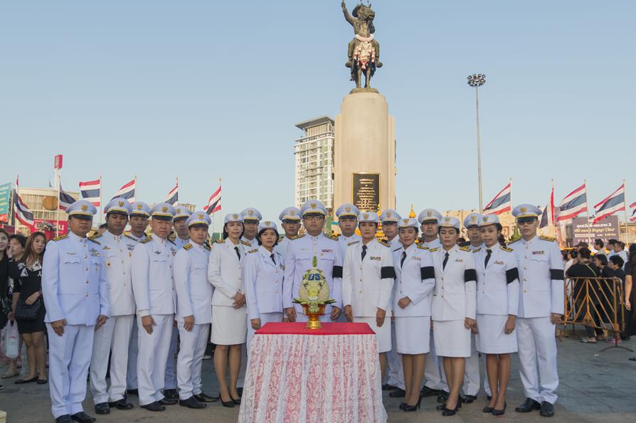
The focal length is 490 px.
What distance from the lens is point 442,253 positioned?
5713 mm

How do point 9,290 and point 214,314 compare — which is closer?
point 214,314

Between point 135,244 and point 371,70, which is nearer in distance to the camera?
point 135,244

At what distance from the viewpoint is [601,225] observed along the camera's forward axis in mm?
18714

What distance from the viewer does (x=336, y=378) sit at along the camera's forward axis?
12.8ft

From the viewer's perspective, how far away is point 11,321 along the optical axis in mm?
7010

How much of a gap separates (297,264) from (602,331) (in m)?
8.02

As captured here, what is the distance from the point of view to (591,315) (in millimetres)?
10188

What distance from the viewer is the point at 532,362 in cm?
557

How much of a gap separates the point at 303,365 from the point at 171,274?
2506 millimetres

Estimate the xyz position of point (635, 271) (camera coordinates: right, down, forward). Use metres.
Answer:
(5.68, 1.08, 8.79)

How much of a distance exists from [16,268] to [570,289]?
36.1 ft

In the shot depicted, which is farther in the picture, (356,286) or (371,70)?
(371,70)

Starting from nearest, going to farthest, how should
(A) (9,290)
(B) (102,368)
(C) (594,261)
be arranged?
(B) (102,368) < (A) (9,290) < (C) (594,261)

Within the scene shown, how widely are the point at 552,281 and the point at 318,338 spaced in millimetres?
3082

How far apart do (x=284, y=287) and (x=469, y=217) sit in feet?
8.59

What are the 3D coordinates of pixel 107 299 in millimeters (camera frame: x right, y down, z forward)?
(-2311, 966, 5325)

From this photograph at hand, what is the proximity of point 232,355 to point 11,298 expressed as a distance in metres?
3.53

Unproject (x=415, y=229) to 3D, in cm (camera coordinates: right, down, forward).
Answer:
(112, 20, 563)

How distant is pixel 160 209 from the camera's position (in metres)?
5.76

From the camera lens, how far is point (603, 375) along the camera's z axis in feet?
23.8

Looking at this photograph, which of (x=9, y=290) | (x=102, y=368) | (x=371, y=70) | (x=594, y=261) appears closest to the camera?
(x=102, y=368)

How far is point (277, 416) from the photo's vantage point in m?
3.80
